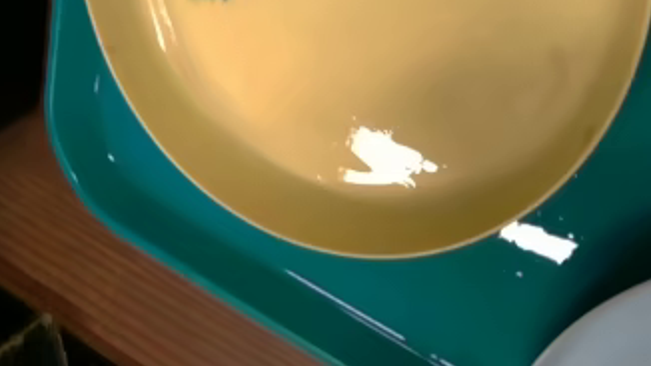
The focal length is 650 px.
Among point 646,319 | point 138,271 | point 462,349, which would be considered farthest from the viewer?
point 138,271

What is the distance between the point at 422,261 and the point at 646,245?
0.249 feet

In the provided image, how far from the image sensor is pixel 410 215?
220 mm

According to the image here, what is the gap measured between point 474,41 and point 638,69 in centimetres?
4.8

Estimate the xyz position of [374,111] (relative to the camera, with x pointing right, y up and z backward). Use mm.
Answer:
(17, 25, -217)

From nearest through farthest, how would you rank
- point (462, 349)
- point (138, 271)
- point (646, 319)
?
point (646, 319)
point (462, 349)
point (138, 271)

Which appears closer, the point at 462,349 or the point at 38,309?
the point at 462,349

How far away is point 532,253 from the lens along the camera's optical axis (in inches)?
8.45

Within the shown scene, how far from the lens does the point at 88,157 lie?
0.285 metres

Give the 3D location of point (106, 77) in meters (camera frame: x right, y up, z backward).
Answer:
(-0.090, 0.044, -0.270)

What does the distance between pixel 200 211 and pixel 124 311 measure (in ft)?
0.289

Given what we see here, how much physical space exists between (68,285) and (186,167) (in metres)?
0.144

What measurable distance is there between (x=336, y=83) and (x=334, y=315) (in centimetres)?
9.6

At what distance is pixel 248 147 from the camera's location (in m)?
0.246

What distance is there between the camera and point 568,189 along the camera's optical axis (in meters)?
0.200

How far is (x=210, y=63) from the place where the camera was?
24.1 centimetres

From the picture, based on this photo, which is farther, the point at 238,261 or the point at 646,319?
the point at 238,261

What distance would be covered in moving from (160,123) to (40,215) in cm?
12.8

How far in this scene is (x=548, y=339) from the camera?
225 mm

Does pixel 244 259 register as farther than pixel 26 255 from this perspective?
No

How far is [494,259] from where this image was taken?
0.729 feet

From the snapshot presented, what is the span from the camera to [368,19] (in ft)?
0.673

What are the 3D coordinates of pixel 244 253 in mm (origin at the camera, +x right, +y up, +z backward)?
(-33, -28, -276)
